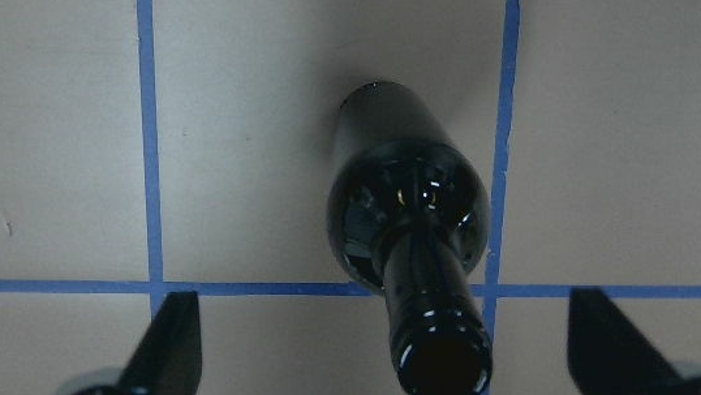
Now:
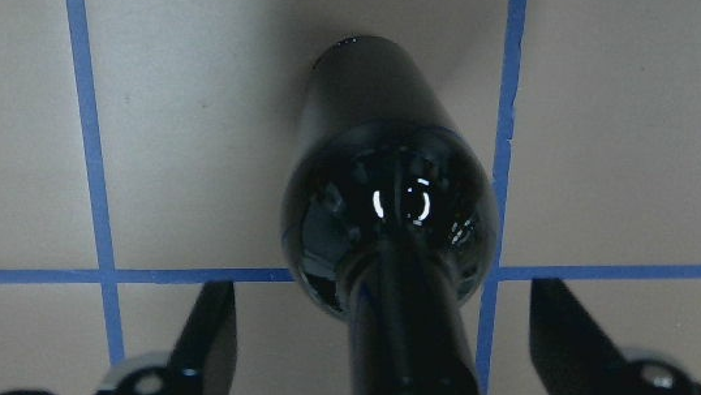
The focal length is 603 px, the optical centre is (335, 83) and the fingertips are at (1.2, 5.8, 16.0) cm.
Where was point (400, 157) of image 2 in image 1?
[417, 165]
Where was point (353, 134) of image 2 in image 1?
[380, 150]
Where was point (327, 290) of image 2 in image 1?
[365, 265]
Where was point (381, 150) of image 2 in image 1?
[402, 160]
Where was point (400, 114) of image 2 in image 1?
[416, 134]
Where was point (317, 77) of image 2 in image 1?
[346, 112]
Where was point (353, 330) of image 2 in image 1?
[388, 294]
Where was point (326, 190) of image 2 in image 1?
[361, 192]
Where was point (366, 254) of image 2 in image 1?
[393, 230]
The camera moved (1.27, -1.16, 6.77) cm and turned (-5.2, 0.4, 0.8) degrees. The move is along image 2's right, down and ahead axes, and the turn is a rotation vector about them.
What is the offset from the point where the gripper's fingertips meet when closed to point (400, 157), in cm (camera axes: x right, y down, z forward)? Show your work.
Same point in image 1: (417, 165)
Lens distortion: small
Without the rotation = (417, 165) rotated by (5.2, -0.4, -0.8) degrees = (413, 109)
Disparity in y = 109 - 157 = -48 px
Pixels from centre = 109 - 83 = 26 px
Depth = (focal length * move down - pixels from centre * move ahead) / disparity = (603 * (-1.16) - 26 * 6.77) / (-48) = (-699.48 - 176.02) / (-48) = -875.5 / (-48) = 18.2 cm
Right of the camera = (x - centre x) * depth / focal length = (400 - 335) * 18.2 / 603 = 2.0 cm
Down from the camera = (y - centre y) * depth / focal length = (157 - 83) * 18.2 / 603 = 2.2 cm
Offset = (right, down, depth) - fingertips = (2.0, 2.2, 18.2) - (1.2, 5.8, 16.0) = (0.8, -3.6, 2.2) cm
Between the fingers? no
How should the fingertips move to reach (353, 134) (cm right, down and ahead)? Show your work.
Same point in image 1: (380, 150)
Lens distortion: small
Without the rotation = (380, 150) rotated by (5.2, -0.4, -0.8) degrees = (376, 94)
Disparity in y = 94 - 134 = -40 px
Pixels from centre = 94 - 83 = 11 px
Depth = (focal length * move down - pixels from centre * move ahead) / disparity = (603 * (-1.16) - 11 * 6.77) / (-40) = (-699.48 - 74.47) / (-40) = -773.95 / (-40) = 19.3 cm
Right of the camera = (x - centre x) * depth / focal length = (353 - 335) * 19.3 / 603 = 0.6 cm
Down from the camera = (y - centre y) * depth / focal length = (134 - 83) * 19.3 / 603 = 1.6 cm
Offset = (right, down, depth) - fingertips = (0.6, 1.6, 19.3) - (1.2, 5.8, 16.0) = (-0.6, -4.2, 3.3) cm
Between the fingers? no
